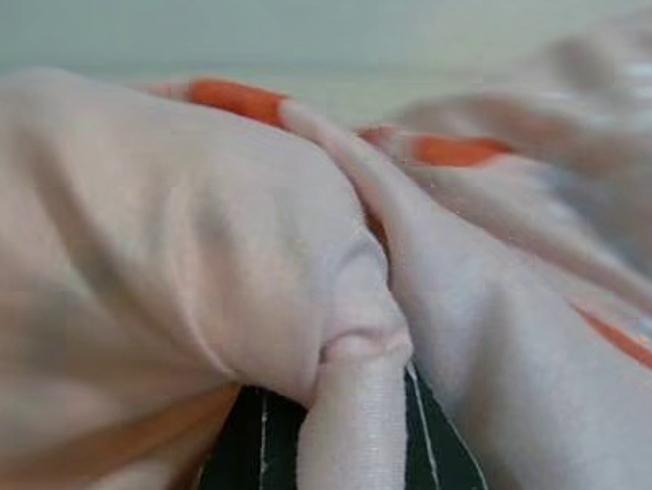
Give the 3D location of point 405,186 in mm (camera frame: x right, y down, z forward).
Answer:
(13, -9, 108)

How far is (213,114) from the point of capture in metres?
0.099

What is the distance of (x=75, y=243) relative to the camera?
0.278 feet

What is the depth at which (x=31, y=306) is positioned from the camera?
0.282 feet

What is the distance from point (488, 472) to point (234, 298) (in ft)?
0.138

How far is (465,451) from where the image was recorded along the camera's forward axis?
0.074 meters

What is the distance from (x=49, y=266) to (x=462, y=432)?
6.0 cm

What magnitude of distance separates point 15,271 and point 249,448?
0.040 m

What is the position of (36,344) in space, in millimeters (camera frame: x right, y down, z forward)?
(-40, 14, 87)

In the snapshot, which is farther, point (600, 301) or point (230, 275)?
point (600, 301)

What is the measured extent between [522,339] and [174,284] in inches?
1.99

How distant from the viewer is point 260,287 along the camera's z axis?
0.076m

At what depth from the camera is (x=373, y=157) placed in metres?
0.111

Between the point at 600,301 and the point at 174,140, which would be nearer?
the point at 174,140

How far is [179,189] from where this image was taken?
85 mm

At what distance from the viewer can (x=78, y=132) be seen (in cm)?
9.1

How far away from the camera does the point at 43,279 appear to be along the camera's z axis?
8.5 cm

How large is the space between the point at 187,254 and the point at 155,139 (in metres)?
0.020

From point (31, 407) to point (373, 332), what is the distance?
0.049 meters

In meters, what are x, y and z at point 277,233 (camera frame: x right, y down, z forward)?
(-0.006, -0.001, 0.080)
